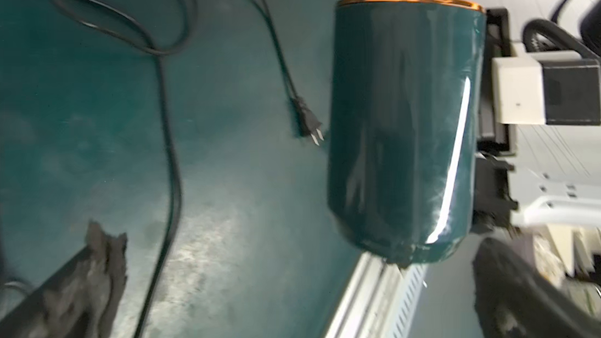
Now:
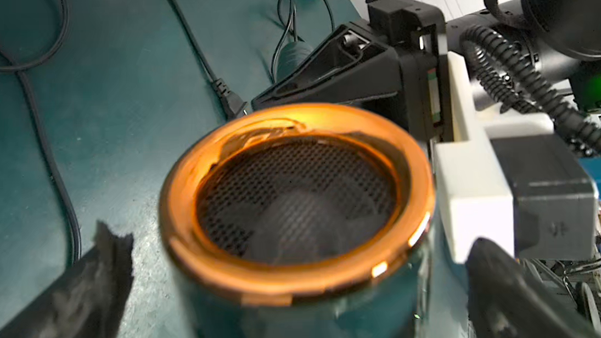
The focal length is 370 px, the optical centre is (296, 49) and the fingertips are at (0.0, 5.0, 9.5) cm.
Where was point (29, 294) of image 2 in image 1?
[139, 242]
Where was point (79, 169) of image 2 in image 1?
[187, 146]
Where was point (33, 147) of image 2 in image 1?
[158, 120]
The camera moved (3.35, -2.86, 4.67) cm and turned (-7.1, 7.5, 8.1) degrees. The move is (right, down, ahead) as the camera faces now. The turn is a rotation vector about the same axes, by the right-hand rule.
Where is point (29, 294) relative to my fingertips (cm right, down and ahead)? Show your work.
Match in image 1: (139, 242)
Lens distortion: small
Without the rotation = (139, 242) rotated by (7.1, -7.5, -8.1) degrees = (116, 220)
Parallax in x = 116 - 29 = 87 px
Pixels from centre = 116 - 296 = -180 px
Depth = (focal length * move right - pixels from centre * move ahead) / parallax = (370 * 3.35 - (-180) * 4.67) / 87 = (1239.5 - (-840.6)) / 87 = 2080.1 / 87 = 23.9 cm
Right of the camera ~ -17.3 cm
Down from the camera ~ 14.9 cm
Offset = (right, down, depth) - fingertips = (-17.3, 14.9, 23.9) - (0.0, 5.0, 9.5) = (-17.3, 9.9, 14.4) cm
Between the fingers? no
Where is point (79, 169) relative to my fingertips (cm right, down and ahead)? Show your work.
Match in image 1: (187, 146)
Lens distortion: small
Without the rotation = (187, 146) rotated by (7.1, -7.5, -8.1) degrees = (148, 120)
Parallax in x = 148 - 79 = 69 px
Pixels from centre = 148 - 296 = -148 px
Depth = (focal length * move right - pixels from centre * move ahead) / parallax = (370 * 3.35 - (-148) * 4.67) / 69 = (1239.5 - (-691.16)) / 69 = 1930.66 / 69 = 28.0 cm
Right of the camera ~ -16.5 cm
Down from the camera ~ 8.5 cm
Offset = (right, down, depth) - fingertips = (-16.5, 8.5, 28.0) - (0.0, 5.0, 9.5) = (-16.5, 3.5, 18.5) cm
Between the fingers? no
